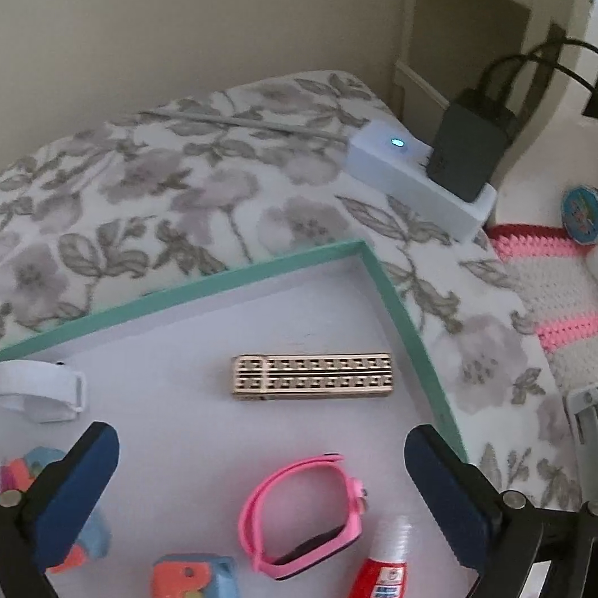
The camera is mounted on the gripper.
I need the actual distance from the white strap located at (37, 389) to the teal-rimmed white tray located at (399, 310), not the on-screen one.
about 18.7cm

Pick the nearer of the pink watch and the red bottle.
the red bottle

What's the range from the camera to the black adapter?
about 15.7cm

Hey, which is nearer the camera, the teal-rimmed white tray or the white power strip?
the teal-rimmed white tray

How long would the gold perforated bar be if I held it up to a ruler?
about 8.0cm

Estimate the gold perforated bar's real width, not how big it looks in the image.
about 2.1cm

